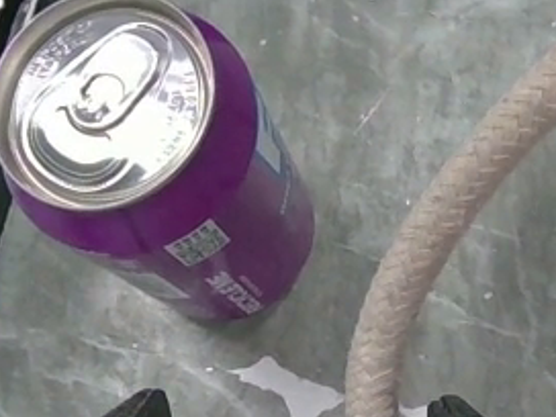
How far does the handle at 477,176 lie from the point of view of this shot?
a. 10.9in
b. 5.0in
b
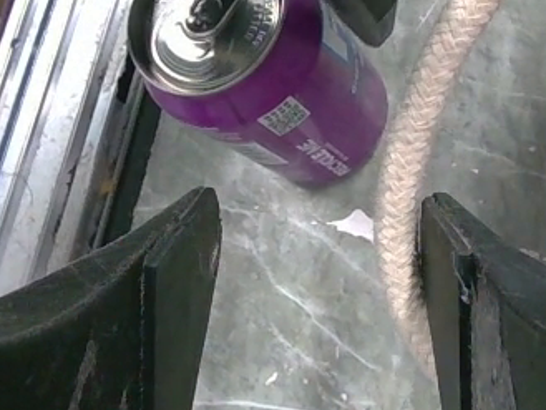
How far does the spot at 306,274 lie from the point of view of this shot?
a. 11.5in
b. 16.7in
a
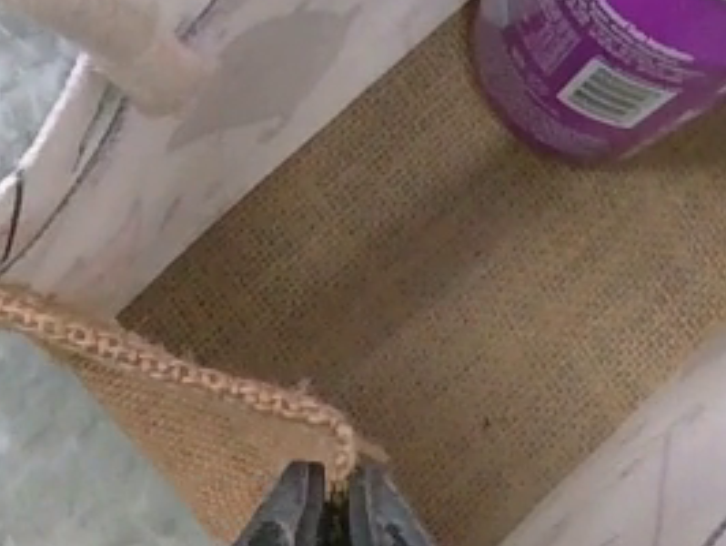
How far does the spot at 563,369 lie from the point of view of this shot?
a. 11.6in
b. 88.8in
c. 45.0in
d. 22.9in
a
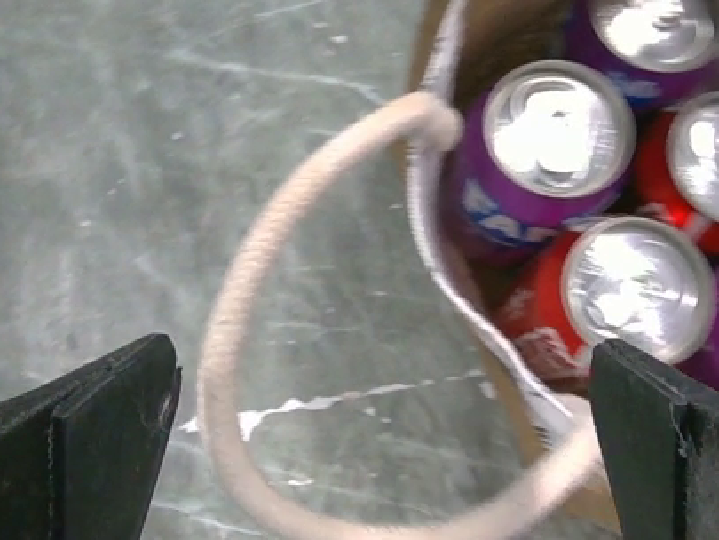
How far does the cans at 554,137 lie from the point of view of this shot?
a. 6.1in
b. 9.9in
b
